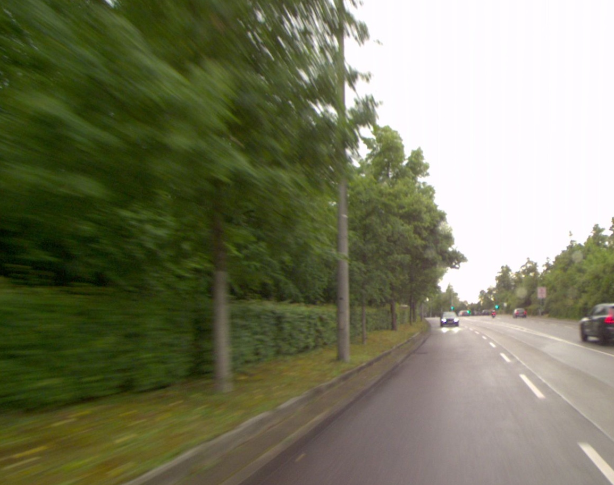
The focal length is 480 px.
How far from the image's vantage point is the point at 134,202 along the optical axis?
7.42 meters

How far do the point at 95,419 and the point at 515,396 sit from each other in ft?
21.5

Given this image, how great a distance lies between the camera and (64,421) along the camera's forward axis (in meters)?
6.04

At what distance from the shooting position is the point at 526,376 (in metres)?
10.6

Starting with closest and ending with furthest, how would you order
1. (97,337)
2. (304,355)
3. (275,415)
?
(97,337)
(275,415)
(304,355)

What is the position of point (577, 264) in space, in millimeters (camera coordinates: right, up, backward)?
(30428, -1892, -49388)

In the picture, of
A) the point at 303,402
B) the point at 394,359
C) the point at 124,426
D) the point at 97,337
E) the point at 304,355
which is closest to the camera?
the point at 124,426

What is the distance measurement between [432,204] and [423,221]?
164cm

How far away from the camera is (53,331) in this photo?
227 inches

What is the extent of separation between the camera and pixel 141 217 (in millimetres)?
8746

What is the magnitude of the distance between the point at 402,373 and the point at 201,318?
637 centimetres

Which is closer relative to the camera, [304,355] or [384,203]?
[304,355]

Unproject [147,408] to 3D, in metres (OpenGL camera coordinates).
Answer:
(-1.87, -2.12, -6.79)

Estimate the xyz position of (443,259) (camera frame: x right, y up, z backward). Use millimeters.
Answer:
(7272, -769, -25068)

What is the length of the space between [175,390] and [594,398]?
687cm

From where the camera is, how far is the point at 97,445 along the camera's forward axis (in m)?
5.28

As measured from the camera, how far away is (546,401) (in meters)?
7.39

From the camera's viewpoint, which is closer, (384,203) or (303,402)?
(303,402)

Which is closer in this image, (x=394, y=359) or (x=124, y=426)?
(x=124, y=426)

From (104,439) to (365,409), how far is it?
4202 millimetres

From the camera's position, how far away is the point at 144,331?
6.92 meters

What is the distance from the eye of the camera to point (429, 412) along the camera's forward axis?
24.7 ft

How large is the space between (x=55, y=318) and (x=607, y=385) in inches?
355
